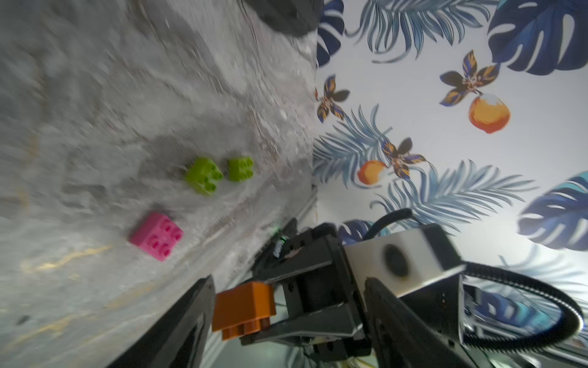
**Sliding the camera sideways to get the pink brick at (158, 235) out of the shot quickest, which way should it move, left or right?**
right

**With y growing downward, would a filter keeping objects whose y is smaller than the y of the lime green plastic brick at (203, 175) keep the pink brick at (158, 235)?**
no

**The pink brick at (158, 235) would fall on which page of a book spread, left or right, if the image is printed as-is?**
left

